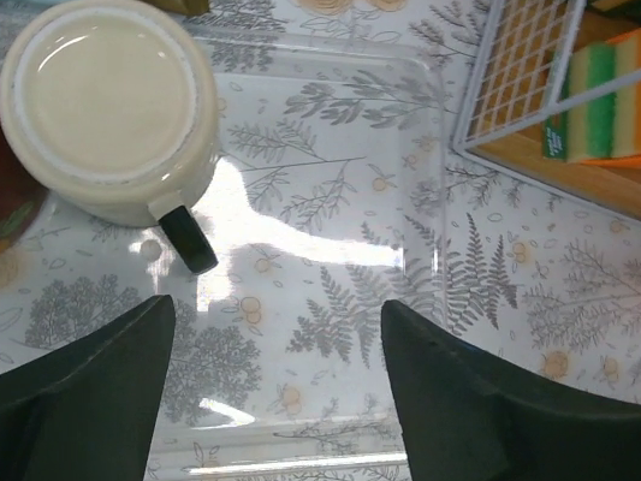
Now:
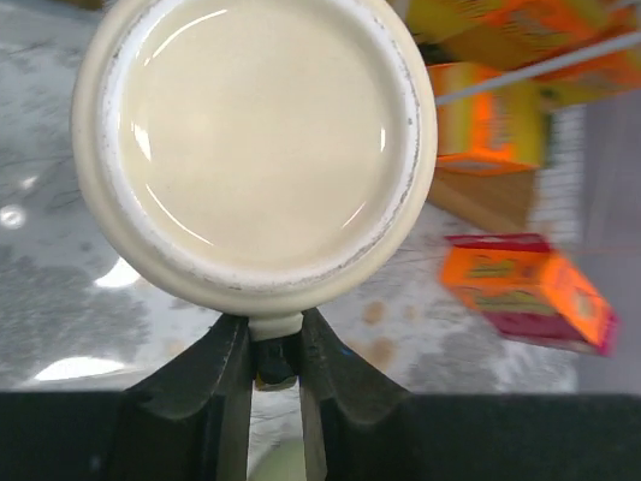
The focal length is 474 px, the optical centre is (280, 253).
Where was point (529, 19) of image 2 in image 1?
out of view
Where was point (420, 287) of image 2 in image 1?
[628, 335]
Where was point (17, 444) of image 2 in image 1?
on the gripper
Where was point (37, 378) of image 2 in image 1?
hidden
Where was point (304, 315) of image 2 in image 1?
on the gripper
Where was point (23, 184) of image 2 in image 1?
hidden
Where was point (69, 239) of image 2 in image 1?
[174, 269]
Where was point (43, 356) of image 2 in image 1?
hidden
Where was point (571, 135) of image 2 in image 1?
out of view
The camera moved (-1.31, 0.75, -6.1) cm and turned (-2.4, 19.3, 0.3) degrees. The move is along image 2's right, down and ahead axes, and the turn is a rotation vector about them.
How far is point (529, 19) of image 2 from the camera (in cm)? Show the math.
In image 1: out of view, so can't triangulate
Estimated depth ~ 35.2 cm
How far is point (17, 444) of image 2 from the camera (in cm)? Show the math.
In image 1: it moves with the camera, so can't triangulate
Estimated depth ~ 3.2 cm
